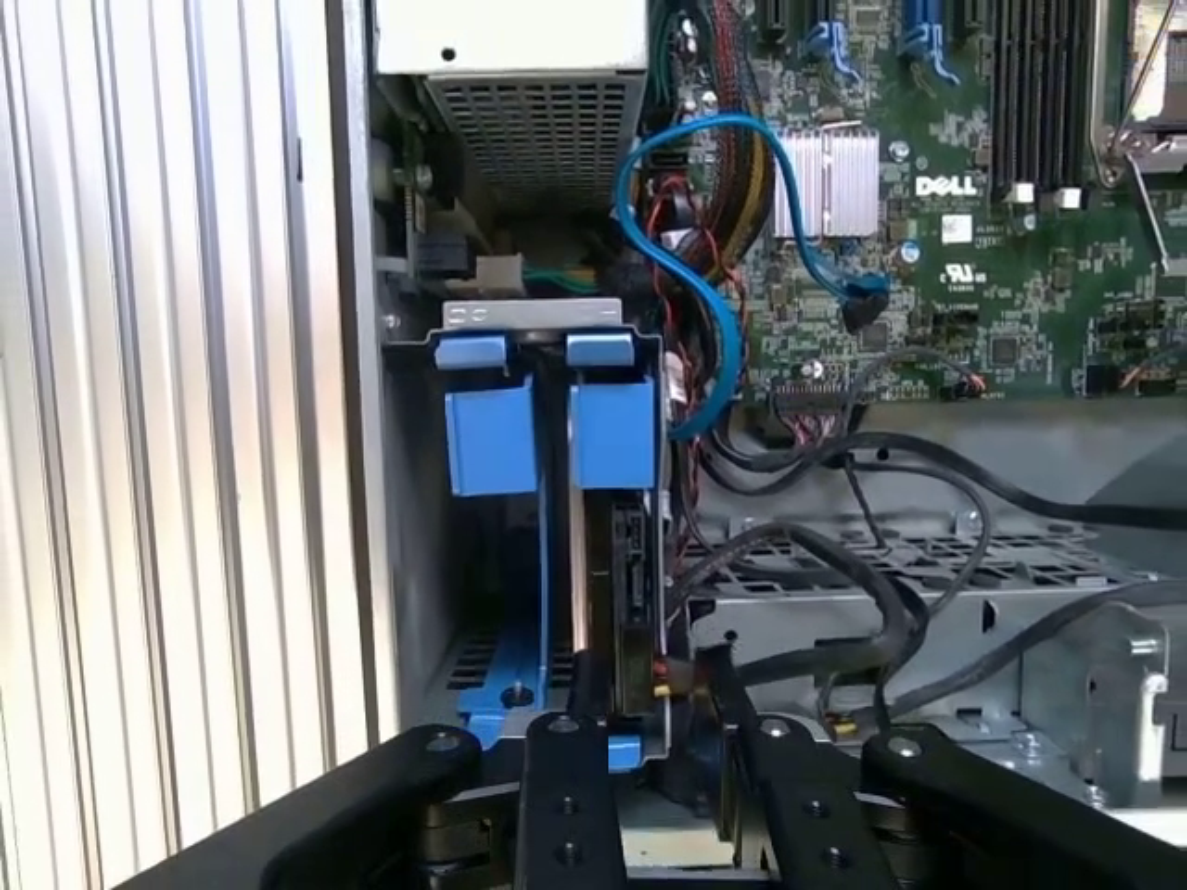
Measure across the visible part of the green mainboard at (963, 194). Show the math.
Actual size ≈ 13.4 cm
Opposite edges: (963, 44), (965, 361)
Apparent size = √((965 - 963)² + (361 - 44)²) = 317 px
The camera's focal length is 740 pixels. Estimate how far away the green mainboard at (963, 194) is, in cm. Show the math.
Distance = focal length × actual size / apparent size = 740 × 13.4 / 317 = 31.3 cm
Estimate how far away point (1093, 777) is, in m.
0.212
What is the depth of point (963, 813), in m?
0.092
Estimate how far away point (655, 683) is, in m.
0.189
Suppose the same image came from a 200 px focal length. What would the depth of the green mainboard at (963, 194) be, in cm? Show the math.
Distance = focal length × actual size / apparent size = 200 × 13.4 / 317 = 8.5 cm
